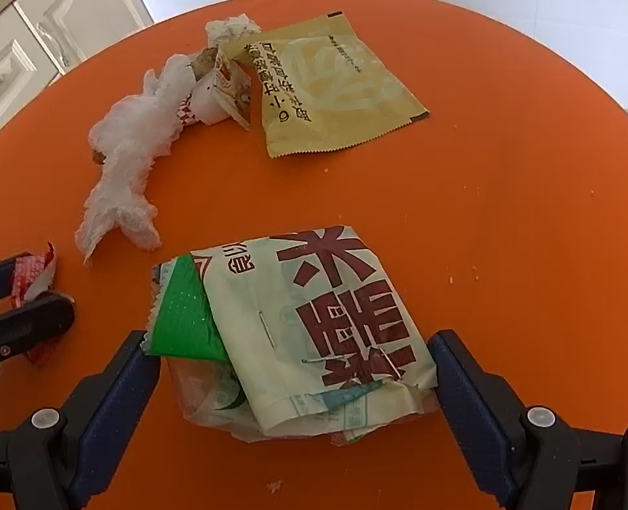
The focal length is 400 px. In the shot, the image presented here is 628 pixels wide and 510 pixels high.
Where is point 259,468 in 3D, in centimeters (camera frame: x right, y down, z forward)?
(-1.7, 7.0, 11.8)

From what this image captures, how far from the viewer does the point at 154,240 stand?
0.171 metres

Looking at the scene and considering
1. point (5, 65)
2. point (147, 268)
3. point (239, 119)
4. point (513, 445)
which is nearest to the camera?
point (513, 445)

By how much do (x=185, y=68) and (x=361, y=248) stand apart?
14.4 cm

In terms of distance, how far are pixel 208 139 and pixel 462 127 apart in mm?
129

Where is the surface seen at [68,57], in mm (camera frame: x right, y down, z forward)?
(-609, -485, 777)

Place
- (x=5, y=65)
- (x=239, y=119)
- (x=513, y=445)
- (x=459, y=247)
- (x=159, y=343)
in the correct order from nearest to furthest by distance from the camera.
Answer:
(x=513, y=445) → (x=159, y=343) → (x=459, y=247) → (x=239, y=119) → (x=5, y=65)

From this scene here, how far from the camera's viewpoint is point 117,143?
0.173 m

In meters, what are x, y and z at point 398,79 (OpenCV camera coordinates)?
(0.046, -0.091, 0.195)

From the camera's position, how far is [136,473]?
0.123 meters

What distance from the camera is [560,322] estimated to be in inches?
4.70

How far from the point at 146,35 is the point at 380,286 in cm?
33.0

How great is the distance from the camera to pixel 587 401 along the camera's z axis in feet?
0.340

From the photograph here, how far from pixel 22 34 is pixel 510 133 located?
0.976 meters

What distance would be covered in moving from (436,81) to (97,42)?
3.416 ft

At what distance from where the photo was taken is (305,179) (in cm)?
17.4

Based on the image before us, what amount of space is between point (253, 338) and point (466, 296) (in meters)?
0.075

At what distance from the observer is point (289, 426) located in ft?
0.323

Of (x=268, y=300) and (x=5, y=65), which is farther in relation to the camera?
(x=5, y=65)

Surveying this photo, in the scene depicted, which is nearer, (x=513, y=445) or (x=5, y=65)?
(x=513, y=445)

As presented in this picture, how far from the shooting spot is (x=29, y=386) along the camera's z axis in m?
0.149

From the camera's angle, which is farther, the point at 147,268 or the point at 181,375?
the point at 147,268

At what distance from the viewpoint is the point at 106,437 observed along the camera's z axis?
74 mm
